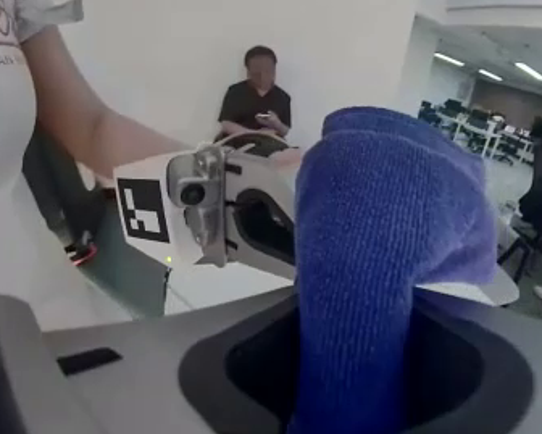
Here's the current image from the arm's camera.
Out of pixel [418, 55] and pixel [494, 31], which is closer in?
A) pixel [494, 31]
B) pixel [418, 55]
Answer: A
Which object lies further away from the lens, pixel [513, 212] or pixel [268, 55]?
A) pixel [268, 55]
B) pixel [513, 212]
Answer: B
Let me know the depth of pixel [396, 33].
A) 1.44 metres
B) 7.41 metres
C) 4.29 metres
D) 2.48 metres
Answer: A
